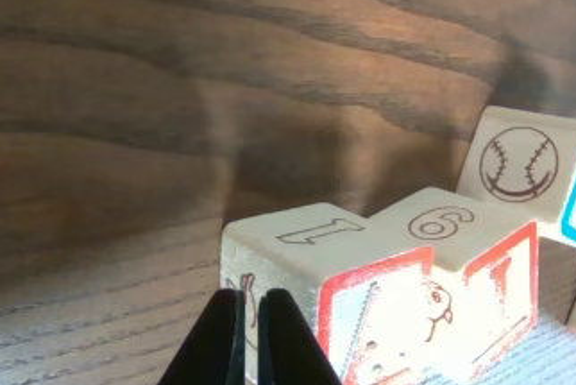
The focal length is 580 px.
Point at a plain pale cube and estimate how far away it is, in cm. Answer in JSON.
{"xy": [476, 314], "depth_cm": 12.3}
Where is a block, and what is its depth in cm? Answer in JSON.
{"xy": [548, 165], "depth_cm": 14.7}
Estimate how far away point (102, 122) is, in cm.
10.1
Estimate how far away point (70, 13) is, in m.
0.095
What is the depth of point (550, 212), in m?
0.143
